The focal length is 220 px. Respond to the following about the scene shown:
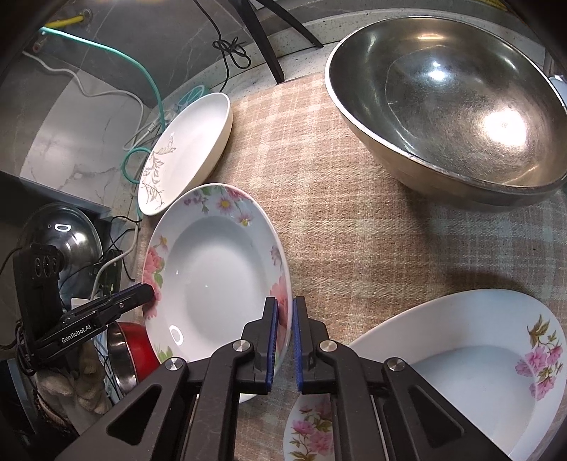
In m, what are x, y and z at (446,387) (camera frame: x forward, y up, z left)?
(0.078, -0.079, -0.091)

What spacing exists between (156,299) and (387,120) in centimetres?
25.1

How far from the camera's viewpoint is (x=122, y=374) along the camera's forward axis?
193 mm

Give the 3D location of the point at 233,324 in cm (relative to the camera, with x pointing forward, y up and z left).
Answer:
(16.8, -6.4, 4.2)

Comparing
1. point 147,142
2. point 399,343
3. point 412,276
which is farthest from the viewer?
point 147,142

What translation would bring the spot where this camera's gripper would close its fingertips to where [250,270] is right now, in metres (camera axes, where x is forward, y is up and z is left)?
(0.035, 0.018, 0.027)

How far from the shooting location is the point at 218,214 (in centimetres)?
17.2

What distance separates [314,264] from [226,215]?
0.08 metres

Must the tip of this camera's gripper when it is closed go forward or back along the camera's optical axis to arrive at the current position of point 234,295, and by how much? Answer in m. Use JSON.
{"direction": "forward", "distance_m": 0.041}

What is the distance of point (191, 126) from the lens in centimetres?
26.5

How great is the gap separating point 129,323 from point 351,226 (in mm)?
257

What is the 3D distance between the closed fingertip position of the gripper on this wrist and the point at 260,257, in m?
0.04

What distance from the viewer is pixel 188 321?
0.19 meters

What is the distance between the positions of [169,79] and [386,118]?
498 mm

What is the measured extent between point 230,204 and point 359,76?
12.6 centimetres

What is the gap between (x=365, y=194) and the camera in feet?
0.45

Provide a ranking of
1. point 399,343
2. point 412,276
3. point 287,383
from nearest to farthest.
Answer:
point 399,343 < point 412,276 < point 287,383

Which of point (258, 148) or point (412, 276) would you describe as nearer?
point (412, 276)

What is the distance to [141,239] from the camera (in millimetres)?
272

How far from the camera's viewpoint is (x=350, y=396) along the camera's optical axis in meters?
0.05

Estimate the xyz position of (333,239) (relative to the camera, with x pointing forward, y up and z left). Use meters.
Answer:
(0.142, 0.004, -0.032)

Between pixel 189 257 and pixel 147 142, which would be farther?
pixel 147 142

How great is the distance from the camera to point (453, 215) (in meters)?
0.10

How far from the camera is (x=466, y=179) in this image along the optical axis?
5.0 centimetres

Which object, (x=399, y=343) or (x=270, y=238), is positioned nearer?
(x=399, y=343)

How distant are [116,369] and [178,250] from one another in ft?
0.66

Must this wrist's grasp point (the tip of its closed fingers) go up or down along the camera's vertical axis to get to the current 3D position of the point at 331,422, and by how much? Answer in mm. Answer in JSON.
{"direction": "down", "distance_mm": 68}
